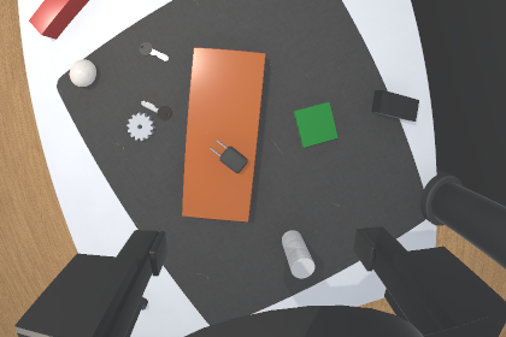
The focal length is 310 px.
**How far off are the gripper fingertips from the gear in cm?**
about 34 cm

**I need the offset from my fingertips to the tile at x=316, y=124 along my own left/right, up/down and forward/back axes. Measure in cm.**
10 cm right, 2 cm up, 31 cm forward

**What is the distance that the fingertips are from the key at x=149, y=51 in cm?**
about 36 cm

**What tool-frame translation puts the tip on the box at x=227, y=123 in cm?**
2 cm left, 2 cm up, 28 cm forward

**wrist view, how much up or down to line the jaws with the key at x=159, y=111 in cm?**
3 cm up

